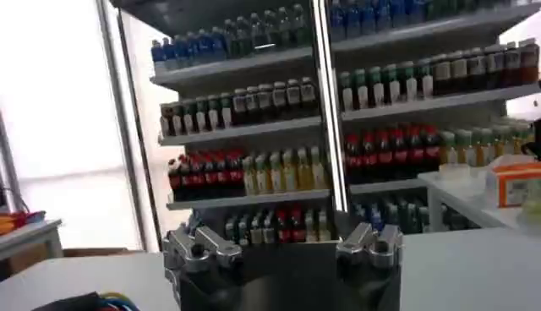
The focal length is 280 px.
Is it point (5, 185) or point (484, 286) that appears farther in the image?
point (5, 185)

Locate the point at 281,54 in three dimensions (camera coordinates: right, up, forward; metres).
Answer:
(0.037, 0.532, 1.398)

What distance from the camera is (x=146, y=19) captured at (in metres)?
1.52

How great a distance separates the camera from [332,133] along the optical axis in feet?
4.01

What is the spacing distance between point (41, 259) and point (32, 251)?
0.12 metres

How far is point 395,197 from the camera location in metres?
1.48

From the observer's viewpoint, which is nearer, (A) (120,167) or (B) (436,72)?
(B) (436,72)

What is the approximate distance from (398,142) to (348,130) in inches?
12.87

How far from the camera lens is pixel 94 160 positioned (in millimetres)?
2369

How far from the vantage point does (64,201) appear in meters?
2.48

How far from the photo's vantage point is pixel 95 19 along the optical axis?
2193 millimetres

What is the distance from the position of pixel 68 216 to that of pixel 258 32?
235.6cm

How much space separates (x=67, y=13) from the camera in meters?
2.23

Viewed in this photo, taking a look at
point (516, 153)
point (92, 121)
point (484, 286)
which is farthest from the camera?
point (92, 121)

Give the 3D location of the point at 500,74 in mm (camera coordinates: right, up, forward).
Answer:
(1027, 389, 1251)

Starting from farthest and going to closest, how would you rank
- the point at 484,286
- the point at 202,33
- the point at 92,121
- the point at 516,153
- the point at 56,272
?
the point at 92,121 → the point at 202,33 → the point at 516,153 → the point at 56,272 → the point at 484,286

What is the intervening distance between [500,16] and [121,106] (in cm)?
247.1

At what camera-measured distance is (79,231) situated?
2.49m

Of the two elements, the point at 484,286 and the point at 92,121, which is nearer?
the point at 484,286

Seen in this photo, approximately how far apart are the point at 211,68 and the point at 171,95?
2.745 ft

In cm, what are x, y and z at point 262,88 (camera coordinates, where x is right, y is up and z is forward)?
(-5.8, 37.6, 145.0)

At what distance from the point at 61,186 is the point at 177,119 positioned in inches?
67.31

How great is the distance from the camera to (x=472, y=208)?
2.478 feet
